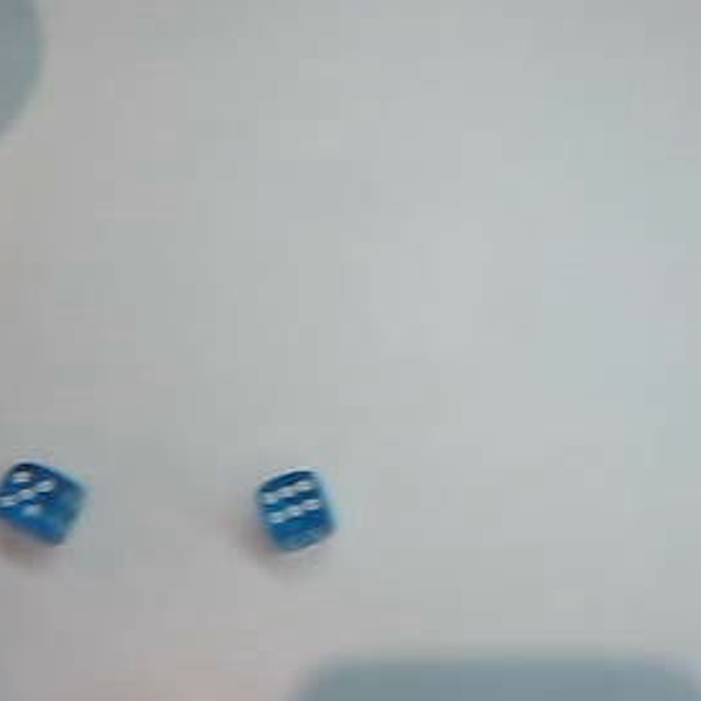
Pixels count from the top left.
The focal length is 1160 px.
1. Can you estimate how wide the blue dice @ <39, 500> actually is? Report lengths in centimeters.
about 1.5 cm
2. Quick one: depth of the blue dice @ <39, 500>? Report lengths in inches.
about 8.5 in
